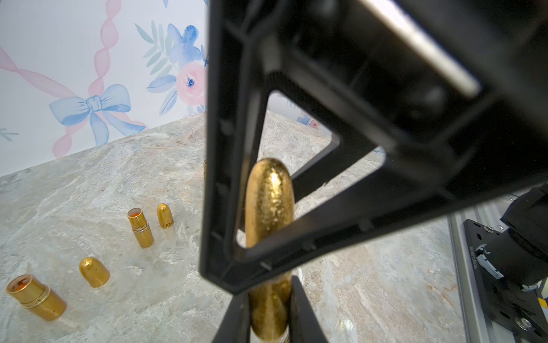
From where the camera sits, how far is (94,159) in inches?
15.83

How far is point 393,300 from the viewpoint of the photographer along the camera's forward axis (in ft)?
0.862

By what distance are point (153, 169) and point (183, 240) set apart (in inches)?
7.46

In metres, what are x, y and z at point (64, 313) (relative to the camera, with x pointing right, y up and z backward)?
(-0.224, -0.142, -0.209)

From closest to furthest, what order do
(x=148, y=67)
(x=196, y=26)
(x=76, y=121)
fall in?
(x=76, y=121) < (x=148, y=67) < (x=196, y=26)

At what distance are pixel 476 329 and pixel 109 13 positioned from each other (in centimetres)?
78.3

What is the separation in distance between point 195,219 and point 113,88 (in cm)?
36.5

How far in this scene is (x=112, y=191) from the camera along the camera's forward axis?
0.346m

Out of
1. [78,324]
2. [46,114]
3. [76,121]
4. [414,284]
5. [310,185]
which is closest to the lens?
[310,185]

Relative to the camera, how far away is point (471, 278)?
30.1 cm

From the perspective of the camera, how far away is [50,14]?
0.329m

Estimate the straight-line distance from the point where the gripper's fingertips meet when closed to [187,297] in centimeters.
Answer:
19.5

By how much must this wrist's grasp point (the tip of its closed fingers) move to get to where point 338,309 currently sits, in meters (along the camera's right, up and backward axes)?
(0.087, -0.112, -0.149)

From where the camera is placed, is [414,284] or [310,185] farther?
[414,284]

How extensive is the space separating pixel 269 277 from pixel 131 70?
1.897 ft

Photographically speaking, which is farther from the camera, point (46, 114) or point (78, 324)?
point (46, 114)

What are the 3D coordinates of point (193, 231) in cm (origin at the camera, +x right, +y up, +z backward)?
(-12.2, -8.7, -30.5)

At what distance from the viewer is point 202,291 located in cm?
24.1

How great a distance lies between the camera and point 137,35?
439mm

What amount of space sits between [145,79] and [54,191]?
0.301 meters

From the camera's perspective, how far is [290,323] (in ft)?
0.213

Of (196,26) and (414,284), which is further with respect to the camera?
(196,26)

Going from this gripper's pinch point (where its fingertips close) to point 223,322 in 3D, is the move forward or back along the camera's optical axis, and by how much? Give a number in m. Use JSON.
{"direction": "back", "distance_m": 0.033}

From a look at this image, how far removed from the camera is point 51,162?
0.379 meters

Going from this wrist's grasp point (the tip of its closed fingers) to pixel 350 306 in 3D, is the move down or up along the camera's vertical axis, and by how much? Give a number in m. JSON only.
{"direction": "down", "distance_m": 0.111}

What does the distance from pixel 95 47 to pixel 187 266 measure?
452 mm

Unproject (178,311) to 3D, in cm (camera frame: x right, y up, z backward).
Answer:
(-10.6, -14.9, -22.3)
